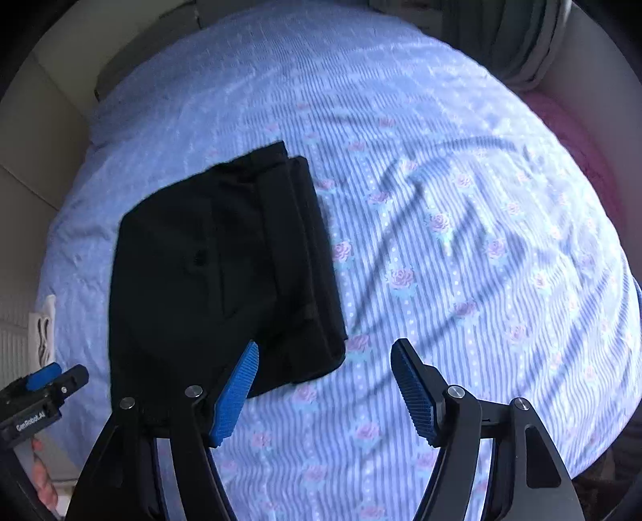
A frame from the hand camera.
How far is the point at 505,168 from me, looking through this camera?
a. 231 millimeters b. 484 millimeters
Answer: a
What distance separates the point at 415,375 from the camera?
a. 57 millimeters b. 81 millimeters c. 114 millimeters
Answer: b
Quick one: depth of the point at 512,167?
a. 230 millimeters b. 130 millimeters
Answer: a
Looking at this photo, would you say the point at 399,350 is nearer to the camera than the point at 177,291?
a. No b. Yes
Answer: b
